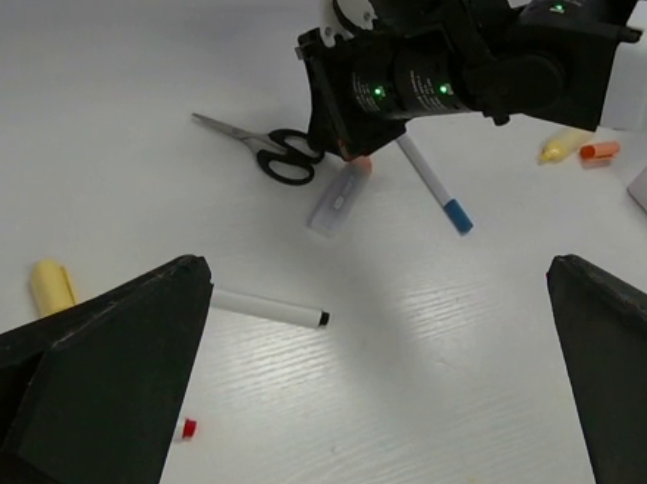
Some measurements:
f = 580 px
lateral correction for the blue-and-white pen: right
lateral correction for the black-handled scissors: left
